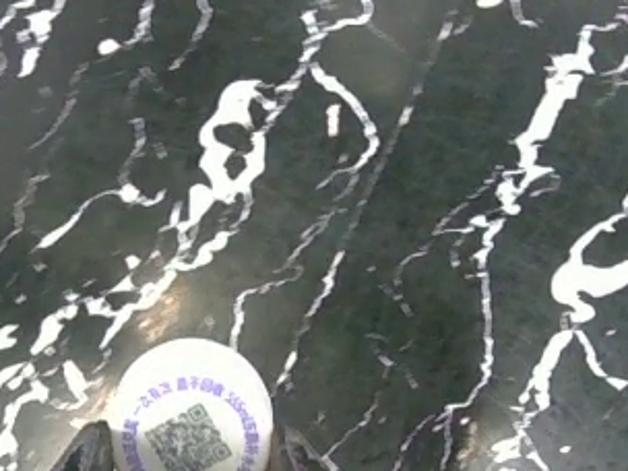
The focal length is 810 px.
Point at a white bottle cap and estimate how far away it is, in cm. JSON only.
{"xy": [189, 412], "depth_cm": 14.0}
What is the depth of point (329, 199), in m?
0.281
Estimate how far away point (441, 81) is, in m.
0.274
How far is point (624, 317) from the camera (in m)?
0.255
